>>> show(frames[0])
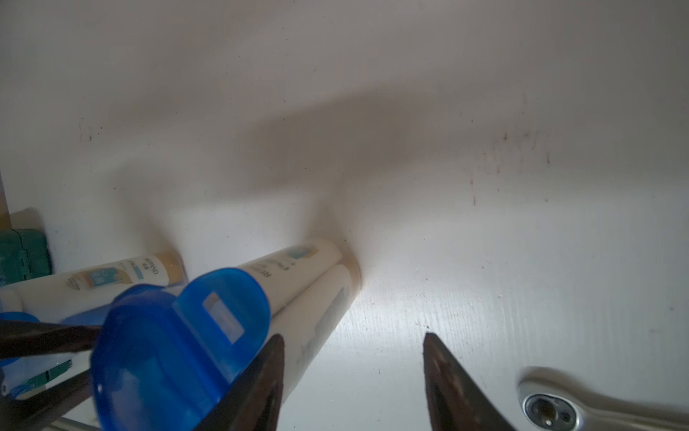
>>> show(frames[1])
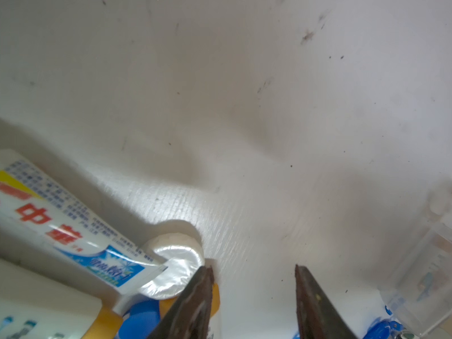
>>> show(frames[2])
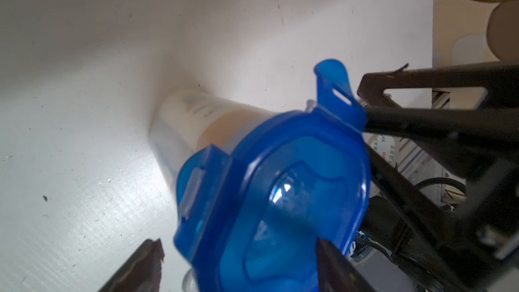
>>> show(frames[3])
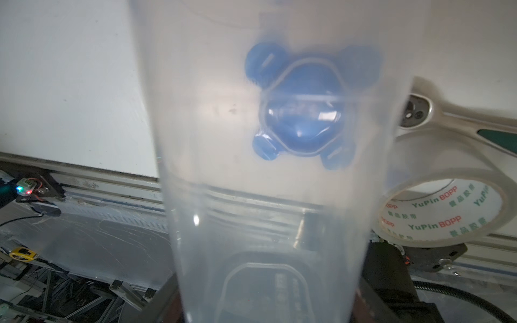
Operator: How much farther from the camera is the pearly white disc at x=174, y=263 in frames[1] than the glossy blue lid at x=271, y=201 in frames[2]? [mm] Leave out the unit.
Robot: 41
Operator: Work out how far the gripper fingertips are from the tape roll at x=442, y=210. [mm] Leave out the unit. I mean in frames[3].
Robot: 185
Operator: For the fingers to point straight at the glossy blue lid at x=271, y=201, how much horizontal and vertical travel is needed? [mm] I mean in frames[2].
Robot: 13 to the right, 24 up
